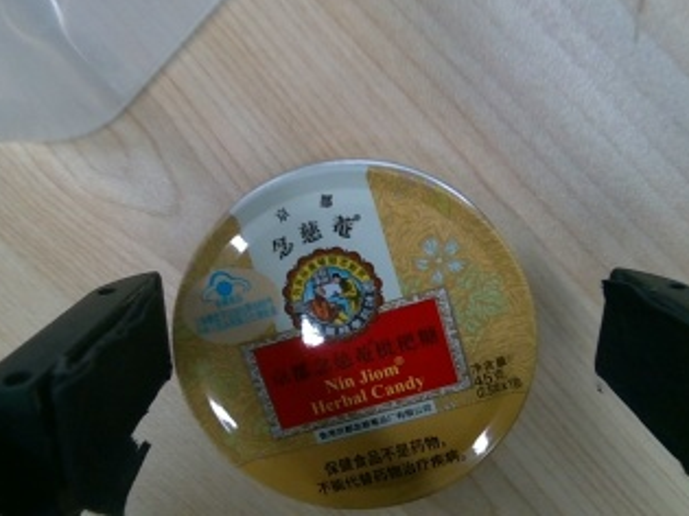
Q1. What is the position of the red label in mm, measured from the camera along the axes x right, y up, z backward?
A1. (-2, -24, -93)

